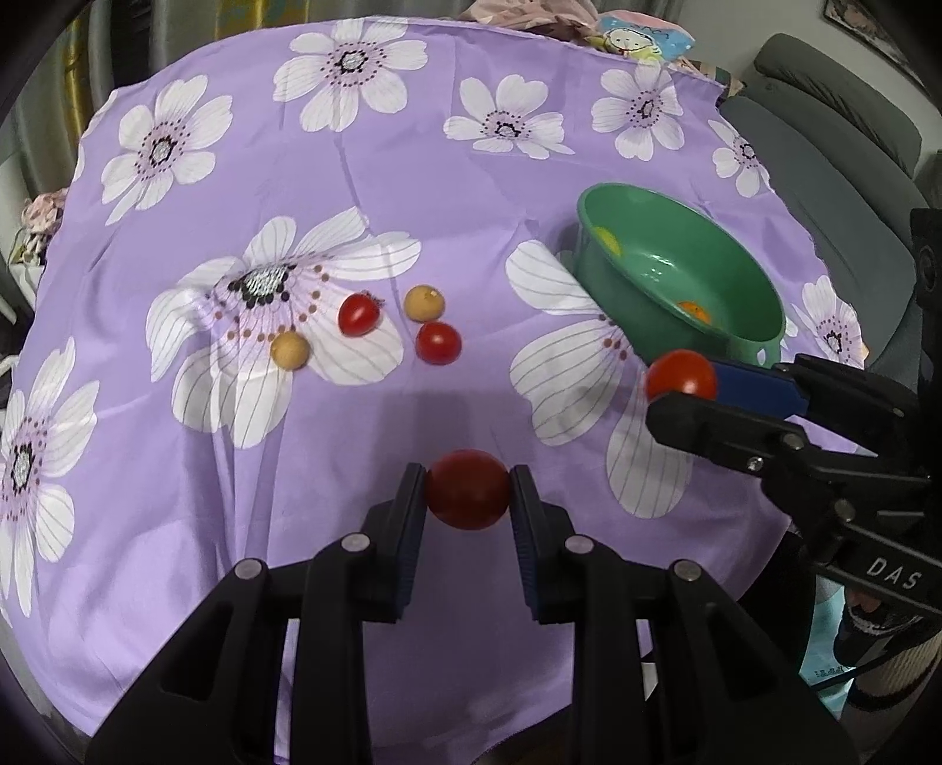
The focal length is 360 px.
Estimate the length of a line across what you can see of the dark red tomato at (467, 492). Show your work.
Real span ≈ 2.7 cm
Endpoints: (467, 449), (467, 531)
Apparent span = 531 − 449 = 82 px
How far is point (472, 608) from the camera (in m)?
0.154
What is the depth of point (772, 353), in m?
0.188
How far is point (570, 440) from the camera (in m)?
0.214
